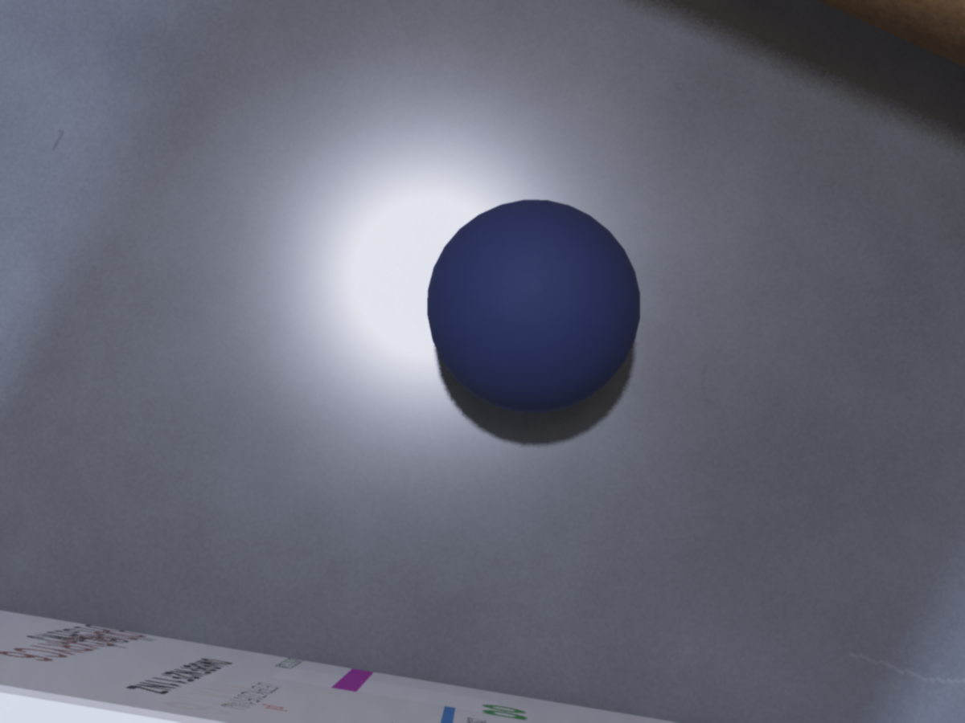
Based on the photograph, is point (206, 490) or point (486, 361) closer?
point (486, 361)

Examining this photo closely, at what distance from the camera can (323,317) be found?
0.917ft

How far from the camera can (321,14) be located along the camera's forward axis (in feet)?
0.945

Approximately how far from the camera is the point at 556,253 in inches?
9.52

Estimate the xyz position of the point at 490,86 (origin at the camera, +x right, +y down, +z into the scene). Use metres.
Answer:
(0.002, -0.057, 0.286)

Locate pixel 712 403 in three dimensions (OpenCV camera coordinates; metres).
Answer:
(0.046, 0.008, 0.277)

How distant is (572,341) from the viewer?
0.793 ft

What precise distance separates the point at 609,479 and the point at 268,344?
7.3 centimetres

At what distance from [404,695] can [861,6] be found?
0.538ft

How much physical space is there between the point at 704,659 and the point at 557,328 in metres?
0.077

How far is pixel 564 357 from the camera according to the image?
0.796 feet

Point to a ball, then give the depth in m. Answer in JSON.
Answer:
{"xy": [533, 306], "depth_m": 0.240}

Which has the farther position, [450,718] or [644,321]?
[644,321]

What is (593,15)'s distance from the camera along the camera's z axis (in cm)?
28.8

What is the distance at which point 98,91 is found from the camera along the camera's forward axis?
286 mm

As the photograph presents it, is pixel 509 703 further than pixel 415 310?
No

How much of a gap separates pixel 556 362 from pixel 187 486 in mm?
82

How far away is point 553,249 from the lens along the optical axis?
0.794 ft
